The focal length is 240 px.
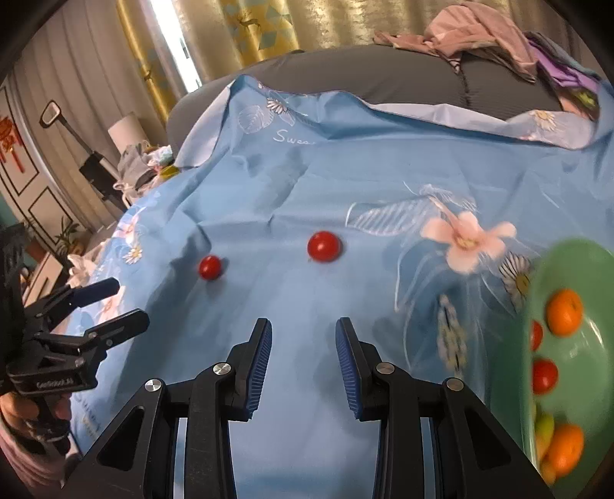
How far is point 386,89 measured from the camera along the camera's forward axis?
13.80 inches

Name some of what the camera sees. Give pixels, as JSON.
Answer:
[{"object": "green bowl", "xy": [598, 268]}]

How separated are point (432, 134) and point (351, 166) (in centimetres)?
20.3

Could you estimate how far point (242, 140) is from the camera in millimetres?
430

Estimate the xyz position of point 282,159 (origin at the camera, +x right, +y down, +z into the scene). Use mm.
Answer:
(-39, -172, 364)

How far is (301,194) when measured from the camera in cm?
29.6

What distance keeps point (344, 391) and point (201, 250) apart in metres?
0.234

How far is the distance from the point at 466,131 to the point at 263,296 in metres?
0.461

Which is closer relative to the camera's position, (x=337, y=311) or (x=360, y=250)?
(x=337, y=311)

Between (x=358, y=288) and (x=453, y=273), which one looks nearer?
(x=453, y=273)

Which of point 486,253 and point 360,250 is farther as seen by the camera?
point 360,250

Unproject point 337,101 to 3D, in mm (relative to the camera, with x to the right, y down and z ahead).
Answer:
(58, -299, 362)

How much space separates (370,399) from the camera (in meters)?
0.069

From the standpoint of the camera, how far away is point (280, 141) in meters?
0.449

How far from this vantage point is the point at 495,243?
0.159 metres

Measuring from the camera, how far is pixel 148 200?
1.508 feet

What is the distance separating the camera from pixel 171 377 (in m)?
0.188

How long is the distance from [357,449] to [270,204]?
0.263m
